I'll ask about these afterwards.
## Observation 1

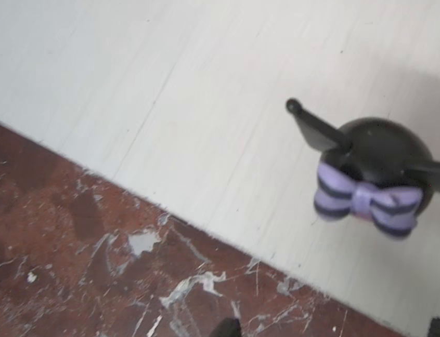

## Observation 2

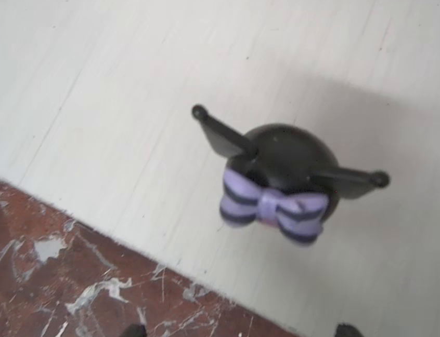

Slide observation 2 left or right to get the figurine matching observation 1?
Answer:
right
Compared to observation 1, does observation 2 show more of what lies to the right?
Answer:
yes
